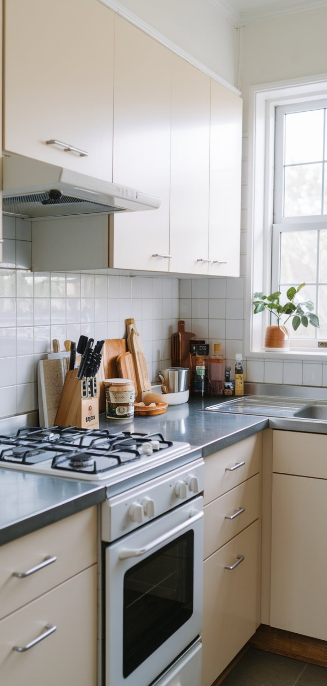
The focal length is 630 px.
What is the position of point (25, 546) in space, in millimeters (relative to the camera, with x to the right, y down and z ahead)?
(-270, 398, 1232)

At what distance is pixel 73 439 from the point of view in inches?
74.7

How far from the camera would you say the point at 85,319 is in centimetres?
244

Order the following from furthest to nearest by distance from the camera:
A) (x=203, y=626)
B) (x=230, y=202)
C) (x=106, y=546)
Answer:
(x=230, y=202)
(x=203, y=626)
(x=106, y=546)

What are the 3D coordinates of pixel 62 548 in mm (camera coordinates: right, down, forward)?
(-216, 442, 1352)

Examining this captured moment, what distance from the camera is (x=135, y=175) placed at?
6.99 ft

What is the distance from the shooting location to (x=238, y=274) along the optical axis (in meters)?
3.02

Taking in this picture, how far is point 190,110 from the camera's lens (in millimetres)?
2486

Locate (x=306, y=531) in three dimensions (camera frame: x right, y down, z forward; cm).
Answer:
(55, 72, 241)

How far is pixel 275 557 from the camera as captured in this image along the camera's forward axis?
2.48m

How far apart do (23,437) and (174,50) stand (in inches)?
64.7

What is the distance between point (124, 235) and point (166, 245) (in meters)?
0.31

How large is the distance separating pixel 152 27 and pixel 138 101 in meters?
0.57

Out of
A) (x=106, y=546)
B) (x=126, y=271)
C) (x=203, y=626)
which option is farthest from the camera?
(x=126, y=271)

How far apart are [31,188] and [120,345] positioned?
1.15 m

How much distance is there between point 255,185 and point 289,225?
27 cm

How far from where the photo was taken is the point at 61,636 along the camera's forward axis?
1351mm

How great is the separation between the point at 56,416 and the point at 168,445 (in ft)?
1.64

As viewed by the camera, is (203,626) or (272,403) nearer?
(203,626)

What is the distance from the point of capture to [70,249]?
2.07 metres

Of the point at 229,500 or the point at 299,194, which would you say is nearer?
the point at 229,500

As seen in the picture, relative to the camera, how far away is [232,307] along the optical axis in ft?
10.4

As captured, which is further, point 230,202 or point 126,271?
point 230,202
